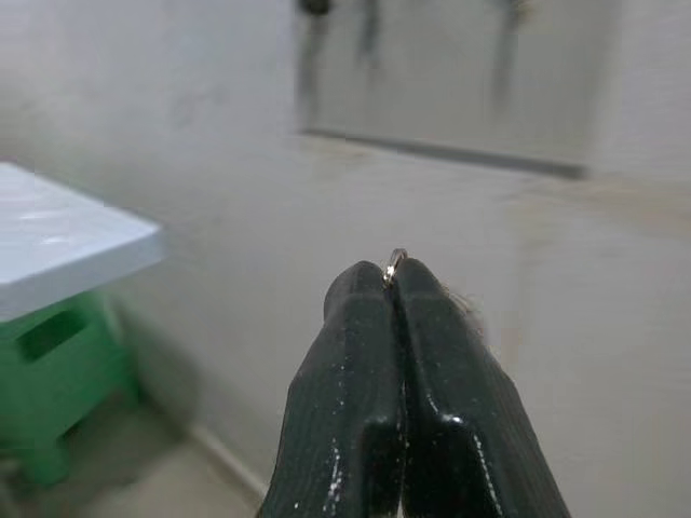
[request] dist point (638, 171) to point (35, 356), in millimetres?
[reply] Roughly 1144 mm in a straight line.
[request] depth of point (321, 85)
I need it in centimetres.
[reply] I'd say 45.6 cm.
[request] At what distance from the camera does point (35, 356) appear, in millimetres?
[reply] About 962 mm from the camera.
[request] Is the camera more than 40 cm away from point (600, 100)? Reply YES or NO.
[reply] NO
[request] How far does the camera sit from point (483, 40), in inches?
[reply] Close to 13.1 in.
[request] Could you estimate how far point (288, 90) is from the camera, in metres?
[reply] Estimated at 0.490 m.
